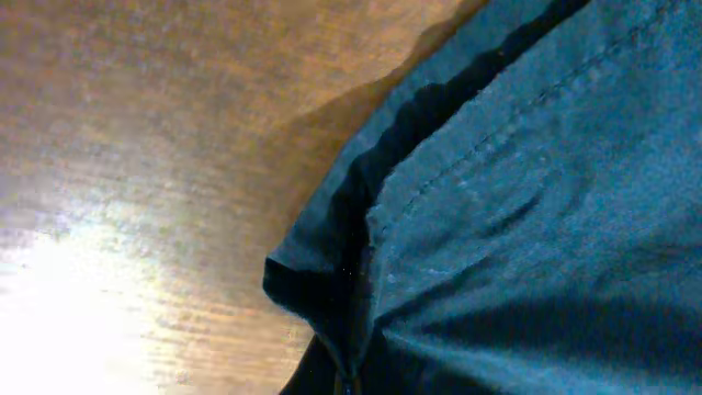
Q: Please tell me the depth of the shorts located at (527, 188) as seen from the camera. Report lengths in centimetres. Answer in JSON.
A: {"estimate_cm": 8.9}
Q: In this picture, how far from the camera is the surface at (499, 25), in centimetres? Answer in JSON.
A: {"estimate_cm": 7.4}
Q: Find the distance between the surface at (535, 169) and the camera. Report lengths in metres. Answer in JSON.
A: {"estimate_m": 0.088}
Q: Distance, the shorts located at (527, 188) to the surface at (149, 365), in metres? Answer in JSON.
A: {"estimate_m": 0.112}
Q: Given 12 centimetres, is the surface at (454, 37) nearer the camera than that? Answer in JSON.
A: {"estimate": true}
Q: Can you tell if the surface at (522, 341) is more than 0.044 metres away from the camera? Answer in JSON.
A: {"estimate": true}
